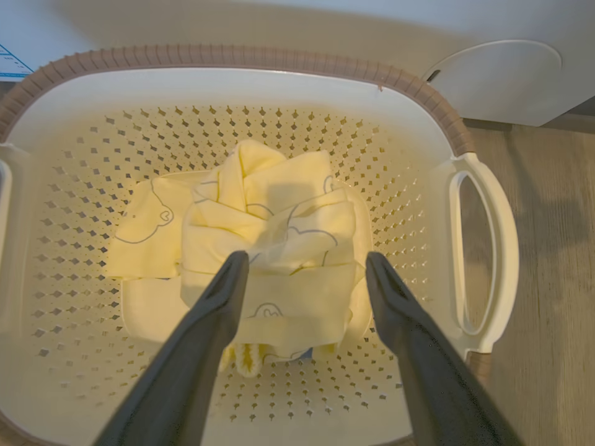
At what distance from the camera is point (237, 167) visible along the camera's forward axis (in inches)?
8.62

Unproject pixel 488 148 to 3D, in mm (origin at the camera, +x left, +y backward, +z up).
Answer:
(-237, -362, 92)

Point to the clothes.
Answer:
[277,210]

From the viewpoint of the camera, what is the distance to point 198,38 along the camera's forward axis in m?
0.230

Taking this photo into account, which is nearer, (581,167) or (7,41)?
(7,41)

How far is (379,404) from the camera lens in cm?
19.0

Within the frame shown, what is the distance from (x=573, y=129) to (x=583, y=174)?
6.0cm

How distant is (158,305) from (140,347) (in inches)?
1.50

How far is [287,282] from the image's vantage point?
20.7 cm

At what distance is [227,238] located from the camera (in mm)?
205

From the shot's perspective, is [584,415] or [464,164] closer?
[464,164]

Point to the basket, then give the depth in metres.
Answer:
(221, 56), 0.195 metres

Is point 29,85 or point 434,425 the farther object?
point 29,85

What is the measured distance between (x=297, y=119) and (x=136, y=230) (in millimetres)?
182

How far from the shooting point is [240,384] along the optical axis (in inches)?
9.00

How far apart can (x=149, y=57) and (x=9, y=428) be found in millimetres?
220

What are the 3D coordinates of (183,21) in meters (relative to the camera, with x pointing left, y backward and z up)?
(0.082, -0.214, 0.144)

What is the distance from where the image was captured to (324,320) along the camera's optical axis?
0.219m

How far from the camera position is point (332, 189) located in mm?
223
